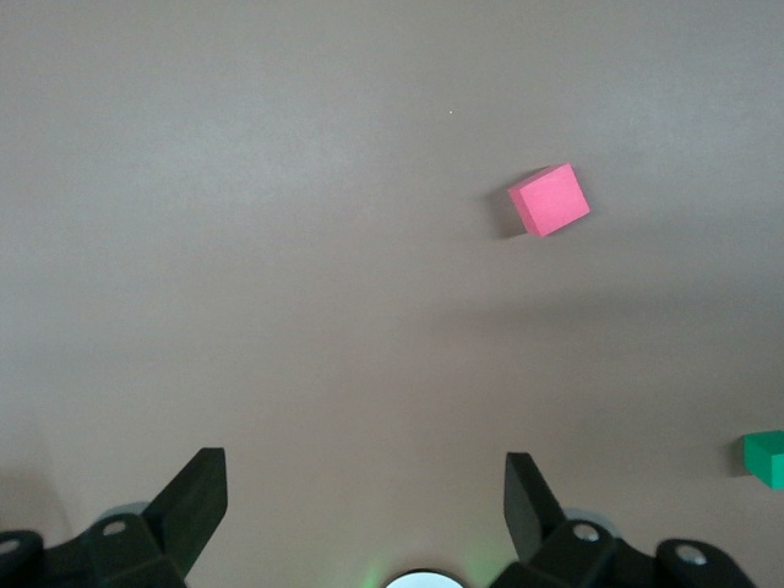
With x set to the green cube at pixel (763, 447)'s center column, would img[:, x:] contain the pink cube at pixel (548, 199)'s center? No
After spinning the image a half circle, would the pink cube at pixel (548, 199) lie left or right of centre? Left
